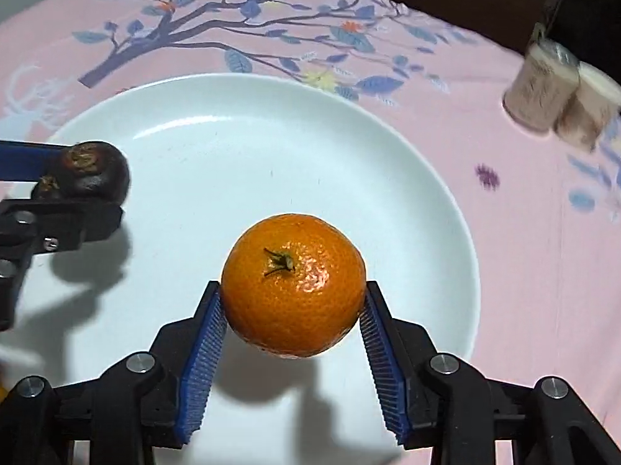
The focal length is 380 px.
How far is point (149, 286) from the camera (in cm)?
18.2
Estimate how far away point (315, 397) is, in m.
0.16
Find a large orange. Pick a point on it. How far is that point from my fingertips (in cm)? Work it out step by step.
Where the fingertips would meet: pixel (297, 300), depth ≈ 12.9 cm
Large orange: pixel (293, 274), depth ≈ 10.2 cm
Ahead = object depth − fingertip depth = 10.2 − 12.9 = -2.7 cm
Right of the fingertips ≈ -0.1 cm
Down from the fingertips ≈ -1.5 cm
Straight-line distance = √(ahead² + right² + down²) = √((-2.7)² + (-0.1)² + (-1.5)²) = 3.1 cm
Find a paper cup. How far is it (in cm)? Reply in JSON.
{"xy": [600, 98], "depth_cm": 30.0}
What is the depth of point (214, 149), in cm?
24.9
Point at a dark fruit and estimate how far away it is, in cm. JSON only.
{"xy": [90, 168], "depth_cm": 14.0}
